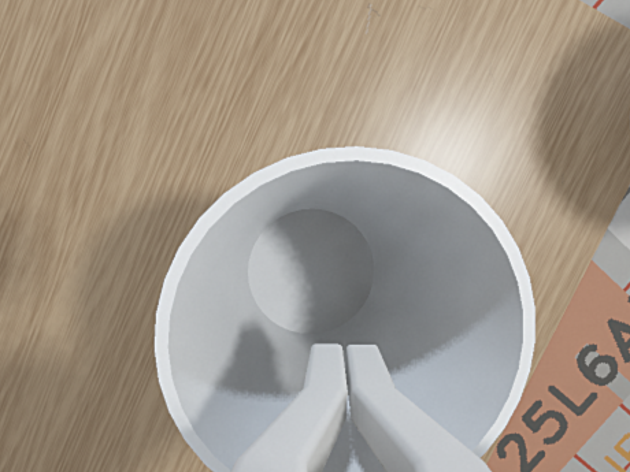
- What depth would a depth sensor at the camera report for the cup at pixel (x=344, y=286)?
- 208mm
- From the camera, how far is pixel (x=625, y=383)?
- 234mm
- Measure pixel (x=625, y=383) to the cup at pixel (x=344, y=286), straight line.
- 161mm
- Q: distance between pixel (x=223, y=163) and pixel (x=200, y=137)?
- 15mm
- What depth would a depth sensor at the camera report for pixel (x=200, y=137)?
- 200mm
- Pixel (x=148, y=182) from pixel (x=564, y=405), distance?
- 235mm
